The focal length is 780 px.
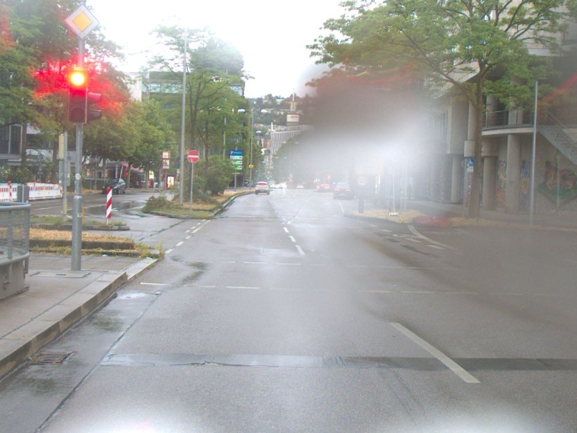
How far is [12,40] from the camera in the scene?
54075 mm

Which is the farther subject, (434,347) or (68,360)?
(434,347)

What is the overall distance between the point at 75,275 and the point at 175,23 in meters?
37.0

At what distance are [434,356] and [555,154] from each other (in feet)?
131

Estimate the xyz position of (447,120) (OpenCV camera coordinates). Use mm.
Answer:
(13838, -7956, 68484)

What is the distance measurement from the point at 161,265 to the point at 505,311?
284 inches

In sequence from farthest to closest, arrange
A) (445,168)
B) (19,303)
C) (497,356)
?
1. (445,168)
2. (19,303)
3. (497,356)

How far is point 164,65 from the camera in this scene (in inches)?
1923

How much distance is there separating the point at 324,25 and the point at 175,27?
350 inches

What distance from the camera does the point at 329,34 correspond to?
1738 inches

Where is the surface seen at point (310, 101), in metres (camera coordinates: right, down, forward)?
(1.17, -5.86, 41.74)

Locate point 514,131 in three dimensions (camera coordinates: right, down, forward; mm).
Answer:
(13171, -4720, 45835)

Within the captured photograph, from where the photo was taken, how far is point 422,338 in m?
8.45

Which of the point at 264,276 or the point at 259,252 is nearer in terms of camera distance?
the point at 264,276

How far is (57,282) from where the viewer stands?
434 inches

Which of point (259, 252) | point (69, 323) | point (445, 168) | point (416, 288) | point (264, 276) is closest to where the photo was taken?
point (69, 323)

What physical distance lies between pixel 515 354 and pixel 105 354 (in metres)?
3.96

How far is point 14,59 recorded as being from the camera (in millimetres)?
50406

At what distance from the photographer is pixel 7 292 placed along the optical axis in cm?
940

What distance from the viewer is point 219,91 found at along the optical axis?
4894 cm

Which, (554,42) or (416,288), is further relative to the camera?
(554,42)

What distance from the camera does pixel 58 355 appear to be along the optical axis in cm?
731

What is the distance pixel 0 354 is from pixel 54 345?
107 cm
